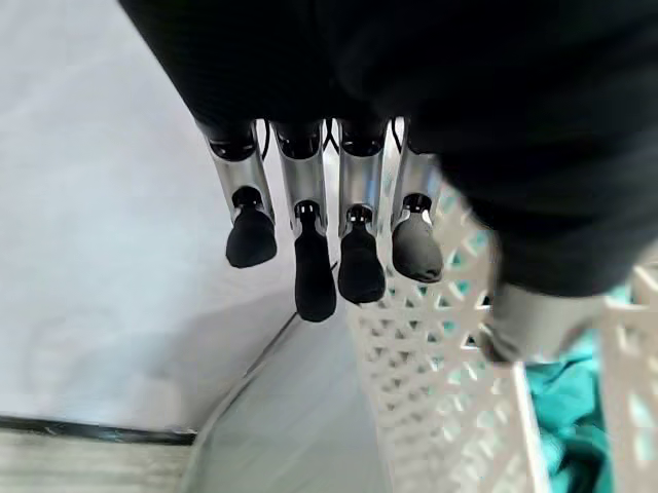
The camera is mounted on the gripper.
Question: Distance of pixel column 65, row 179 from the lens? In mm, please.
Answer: 423 mm

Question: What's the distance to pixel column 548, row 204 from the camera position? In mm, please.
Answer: 75 mm

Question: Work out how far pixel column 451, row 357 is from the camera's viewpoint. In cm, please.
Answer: 14.7 cm

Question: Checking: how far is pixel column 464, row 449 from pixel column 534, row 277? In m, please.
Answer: 0.093 m

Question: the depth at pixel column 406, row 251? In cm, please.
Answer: 11.9 cm

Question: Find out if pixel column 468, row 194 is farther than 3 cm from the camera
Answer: yes

